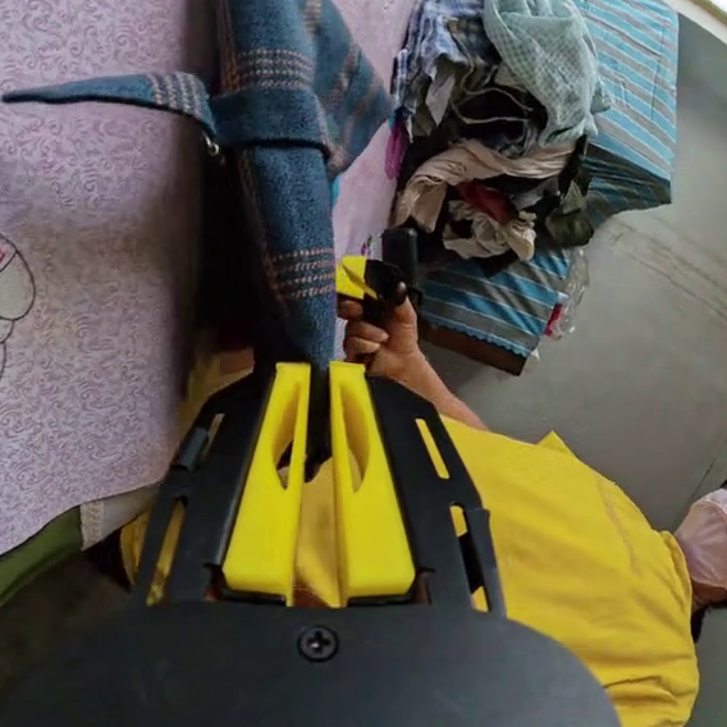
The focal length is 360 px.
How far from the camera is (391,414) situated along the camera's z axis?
102 mm

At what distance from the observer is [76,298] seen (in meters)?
0.158

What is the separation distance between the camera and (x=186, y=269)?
23.1cm

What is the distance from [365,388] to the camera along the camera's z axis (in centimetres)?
11.2

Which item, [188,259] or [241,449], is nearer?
[241,449]

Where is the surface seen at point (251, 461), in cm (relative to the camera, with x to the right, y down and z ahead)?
(-2.7, 2.4, 8.2)

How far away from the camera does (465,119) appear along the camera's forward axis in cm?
67.7

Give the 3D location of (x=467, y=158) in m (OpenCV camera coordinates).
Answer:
(0.254, -0.470, 0.745)

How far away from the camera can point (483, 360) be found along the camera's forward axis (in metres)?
1.602

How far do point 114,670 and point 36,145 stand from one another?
0.200 meters

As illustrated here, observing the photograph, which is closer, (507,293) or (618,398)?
(507,293)

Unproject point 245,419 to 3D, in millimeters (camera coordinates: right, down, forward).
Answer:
(-32, 15, 93)

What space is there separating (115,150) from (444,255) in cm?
124.9

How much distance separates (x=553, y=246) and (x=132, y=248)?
1.570 meters

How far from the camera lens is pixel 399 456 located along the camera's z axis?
8.9cm

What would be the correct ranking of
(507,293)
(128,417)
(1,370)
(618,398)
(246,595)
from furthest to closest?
(618,398) → (507,293) → (128,417) → (1,370) → (246,595)

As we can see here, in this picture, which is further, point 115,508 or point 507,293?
point 507,293

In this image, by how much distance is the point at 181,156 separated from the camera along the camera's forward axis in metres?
0.188

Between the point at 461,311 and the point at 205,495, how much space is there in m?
1.542

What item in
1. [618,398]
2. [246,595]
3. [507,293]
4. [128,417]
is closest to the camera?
[246,595]

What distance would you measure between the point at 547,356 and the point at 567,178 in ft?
3.557

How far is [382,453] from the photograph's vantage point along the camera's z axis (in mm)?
90

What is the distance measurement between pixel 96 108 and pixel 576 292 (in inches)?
69.69
